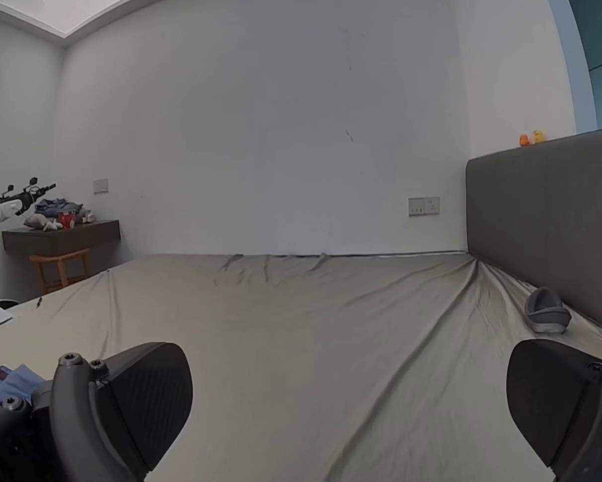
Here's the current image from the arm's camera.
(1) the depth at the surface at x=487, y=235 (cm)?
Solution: 108.3cm
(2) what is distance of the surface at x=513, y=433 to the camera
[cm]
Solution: 27.7cm
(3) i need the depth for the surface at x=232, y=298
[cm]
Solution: 100.7cm
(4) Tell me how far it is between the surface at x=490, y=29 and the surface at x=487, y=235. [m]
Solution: 0.987m
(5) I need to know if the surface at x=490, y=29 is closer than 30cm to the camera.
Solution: nope
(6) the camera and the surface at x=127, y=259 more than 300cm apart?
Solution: nope
